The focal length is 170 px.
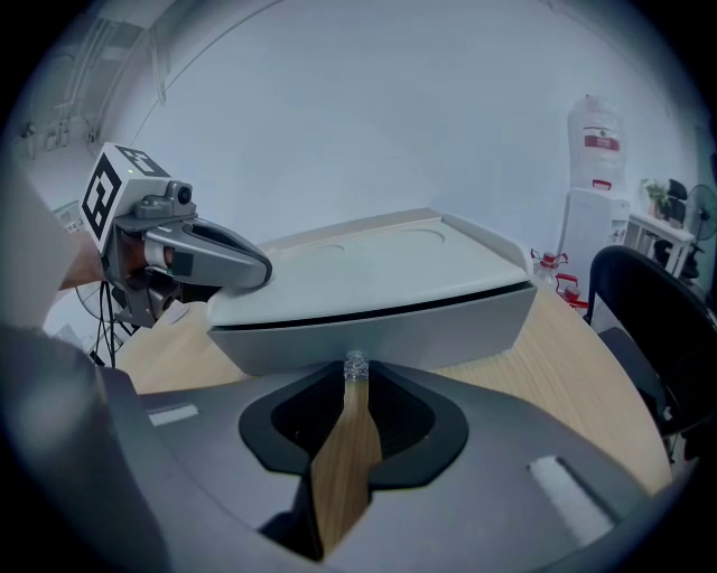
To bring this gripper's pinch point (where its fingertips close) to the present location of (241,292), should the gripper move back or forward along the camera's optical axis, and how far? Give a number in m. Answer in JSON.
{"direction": "forward", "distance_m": 0.032}

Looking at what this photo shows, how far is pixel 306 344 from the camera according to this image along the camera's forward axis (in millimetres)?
114

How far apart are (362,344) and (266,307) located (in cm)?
8.0

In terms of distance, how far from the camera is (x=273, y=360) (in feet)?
0.408

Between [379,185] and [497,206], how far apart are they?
1.857 ft

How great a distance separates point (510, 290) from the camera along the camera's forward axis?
0.088 meters

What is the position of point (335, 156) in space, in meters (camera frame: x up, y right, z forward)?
(0.528, -0.104, 0.613)

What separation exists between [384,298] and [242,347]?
0.126 metres

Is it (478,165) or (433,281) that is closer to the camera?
(433,281)

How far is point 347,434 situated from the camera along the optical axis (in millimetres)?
89

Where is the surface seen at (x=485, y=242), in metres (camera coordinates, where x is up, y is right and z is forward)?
(0.032, 0.102, 0.117)

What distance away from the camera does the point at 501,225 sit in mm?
660

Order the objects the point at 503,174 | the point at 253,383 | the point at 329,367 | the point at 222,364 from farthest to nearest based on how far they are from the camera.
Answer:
the point at 503,174
the point at 222,364
the point at 329,367
the point at 253,383

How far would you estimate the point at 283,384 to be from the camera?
6.6cm

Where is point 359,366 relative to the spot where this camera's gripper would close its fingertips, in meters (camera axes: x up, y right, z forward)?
(-0.006, 0.006, 0.002)

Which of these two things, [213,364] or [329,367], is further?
[213,364]

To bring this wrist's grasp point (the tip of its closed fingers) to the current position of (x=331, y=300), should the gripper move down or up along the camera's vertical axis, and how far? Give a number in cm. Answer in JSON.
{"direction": "up", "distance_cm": 4.0}

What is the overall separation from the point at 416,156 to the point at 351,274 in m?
0.716

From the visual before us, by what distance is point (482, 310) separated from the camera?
10.1cm

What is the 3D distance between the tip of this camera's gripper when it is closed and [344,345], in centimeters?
1.1

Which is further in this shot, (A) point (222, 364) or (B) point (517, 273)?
(A) point (222, 364)

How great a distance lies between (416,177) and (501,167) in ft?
1.339

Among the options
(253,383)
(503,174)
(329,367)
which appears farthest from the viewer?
(503,174)

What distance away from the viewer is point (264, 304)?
0.125 meters

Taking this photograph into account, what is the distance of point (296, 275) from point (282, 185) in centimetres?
76.8

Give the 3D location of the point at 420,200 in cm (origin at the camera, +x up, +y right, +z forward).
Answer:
(35.1, 26.3, 67.2)

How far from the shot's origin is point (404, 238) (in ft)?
0.544
